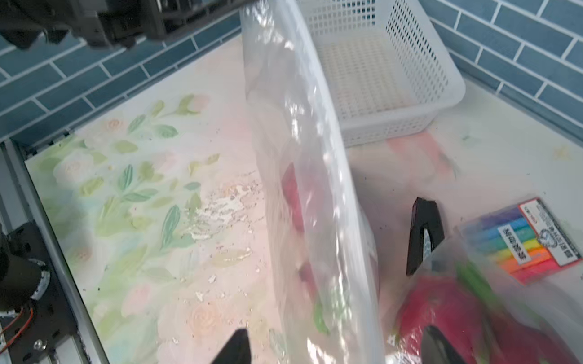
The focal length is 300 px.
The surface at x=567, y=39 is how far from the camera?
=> Depth: 0.413 meters.
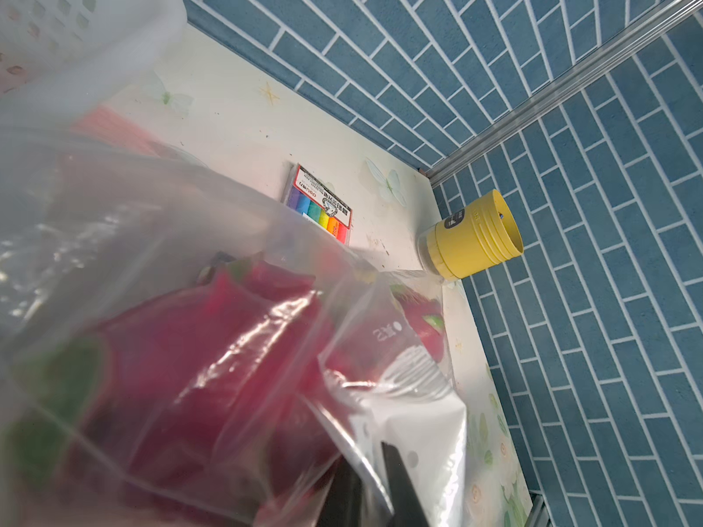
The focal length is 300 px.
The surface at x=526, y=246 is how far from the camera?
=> Depth: 0.613 meters.
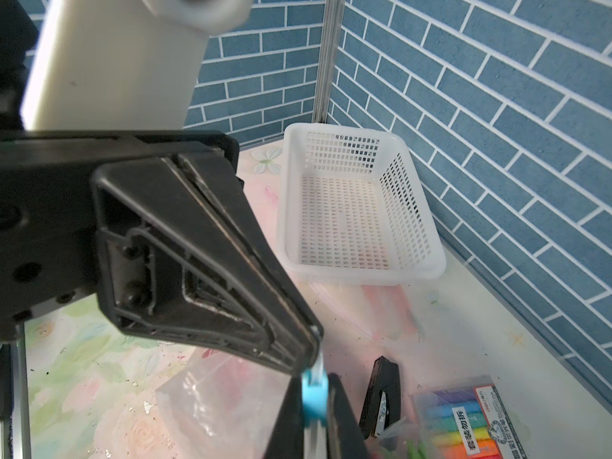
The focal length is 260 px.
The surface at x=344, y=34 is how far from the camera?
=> Depth: 0.638 meters.
